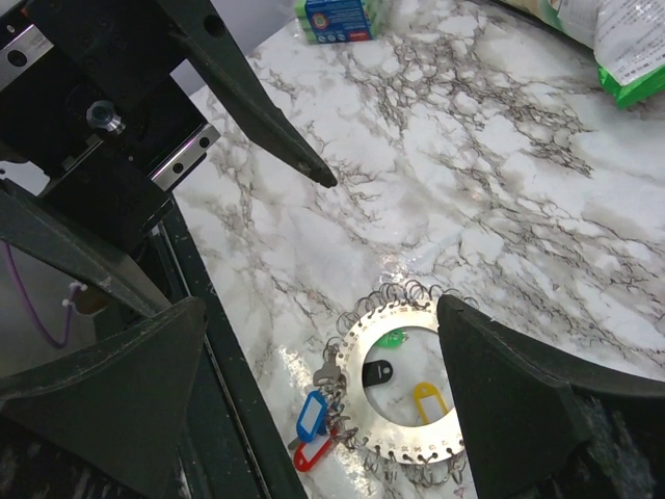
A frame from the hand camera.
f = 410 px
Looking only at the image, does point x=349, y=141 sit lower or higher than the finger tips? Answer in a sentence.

Point x=349, y=141 is higher in the image.

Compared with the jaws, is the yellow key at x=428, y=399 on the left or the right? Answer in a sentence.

To bring the tool in line with the yellow key at x=428, y=399, nudge it right.

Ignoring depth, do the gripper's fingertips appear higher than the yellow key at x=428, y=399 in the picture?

Yes.

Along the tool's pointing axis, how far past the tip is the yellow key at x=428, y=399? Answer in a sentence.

Moving straight along its axis, the tool tip reaches the level of the yellow key at x=428, y=399 after 4.2 centimeters.

